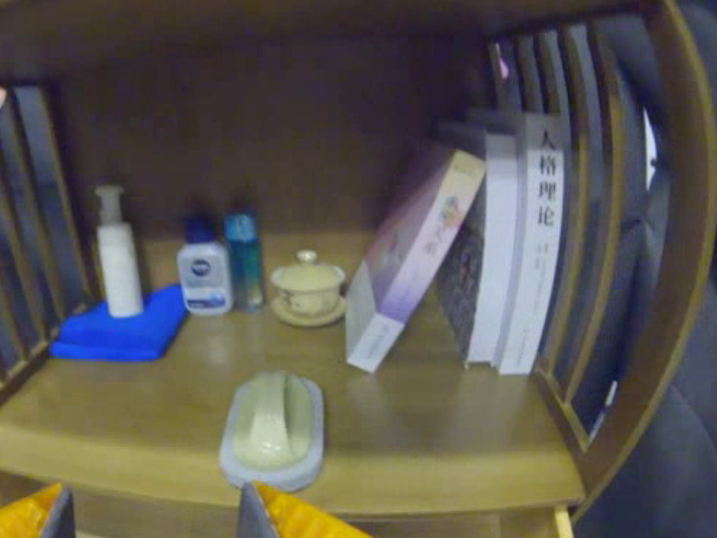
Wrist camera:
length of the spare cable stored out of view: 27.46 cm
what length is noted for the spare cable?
27.46 cm
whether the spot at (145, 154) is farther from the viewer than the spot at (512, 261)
Yes.
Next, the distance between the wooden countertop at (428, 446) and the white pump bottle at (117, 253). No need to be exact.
About 43 cm.
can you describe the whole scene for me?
a wooden shelf with slatted sides holds a white pump bottle on a folded blue cloth, a couple of other bottles, a lidded cup on a saucer and some books, one of them leaning over. nearer the front is a pale green and grey object with a handle, and orange-tipped gripper fingers show at the bottom edge.
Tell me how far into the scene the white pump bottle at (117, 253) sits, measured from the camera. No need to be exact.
About 51 cm.
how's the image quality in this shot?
it's a bit soft and blurry, with the back of the shelf in shadow.
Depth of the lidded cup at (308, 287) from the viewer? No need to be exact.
About 51 cm.
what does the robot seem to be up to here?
maybe tidying or picking items off a shelf
